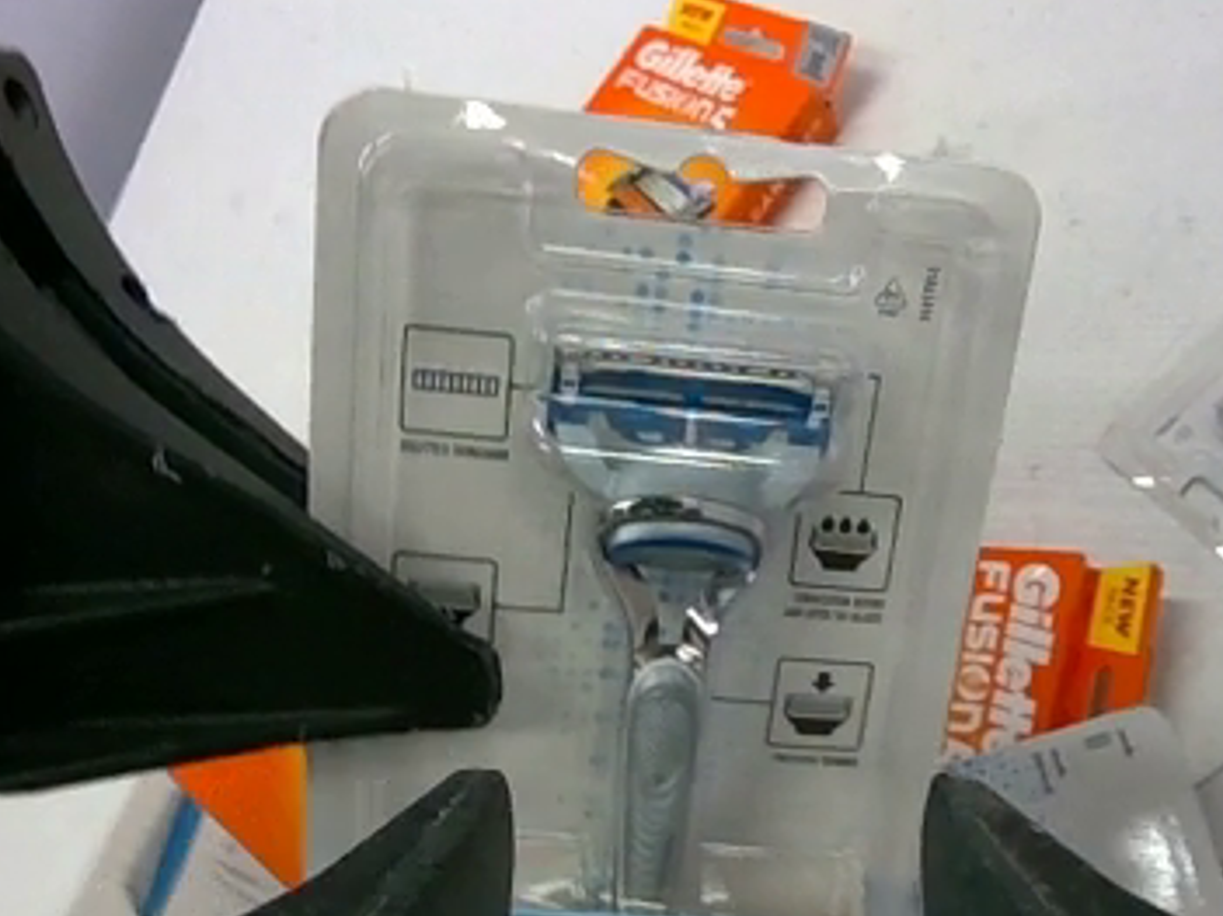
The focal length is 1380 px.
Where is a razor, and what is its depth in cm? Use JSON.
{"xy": [698, 444], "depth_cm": 19.7}
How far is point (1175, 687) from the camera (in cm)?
38.5
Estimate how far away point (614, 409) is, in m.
0.195
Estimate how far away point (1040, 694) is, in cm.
37.7
